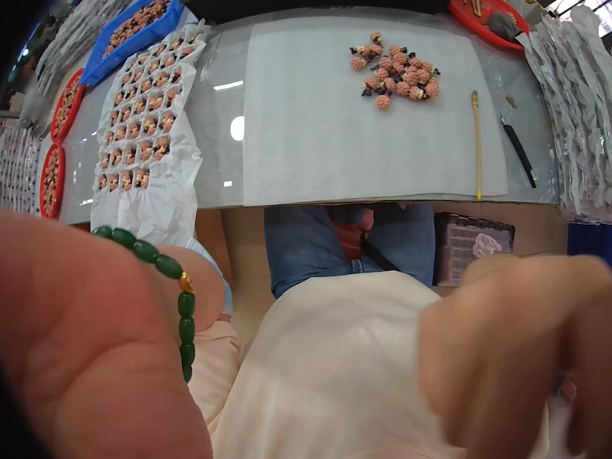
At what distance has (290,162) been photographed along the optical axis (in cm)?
30.5

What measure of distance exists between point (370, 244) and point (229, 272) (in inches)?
32.06

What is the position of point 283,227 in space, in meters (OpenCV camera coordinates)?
(-0.047, -0.003, 0.488)

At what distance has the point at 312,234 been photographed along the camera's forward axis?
49.1 cm

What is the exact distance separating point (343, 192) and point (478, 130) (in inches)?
9.11

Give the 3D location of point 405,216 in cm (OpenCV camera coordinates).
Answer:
(21.9, -3.0, 48.7)

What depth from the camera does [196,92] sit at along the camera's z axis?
1.057ft

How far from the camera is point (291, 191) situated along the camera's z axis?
309 mm

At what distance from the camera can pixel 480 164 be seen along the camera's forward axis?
0.861ft

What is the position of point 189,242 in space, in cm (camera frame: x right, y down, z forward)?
(-13.5, 1.5, 24.7)

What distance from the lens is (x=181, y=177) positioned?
0.302m

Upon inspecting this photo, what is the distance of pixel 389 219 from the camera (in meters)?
0.509

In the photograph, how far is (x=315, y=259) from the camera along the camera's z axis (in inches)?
19.06

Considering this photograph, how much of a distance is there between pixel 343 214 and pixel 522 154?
1.679ft

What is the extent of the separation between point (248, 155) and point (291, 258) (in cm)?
23.6

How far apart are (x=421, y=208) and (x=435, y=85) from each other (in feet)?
0.945

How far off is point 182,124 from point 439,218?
100.2 cm

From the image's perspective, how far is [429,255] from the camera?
1.502 feet
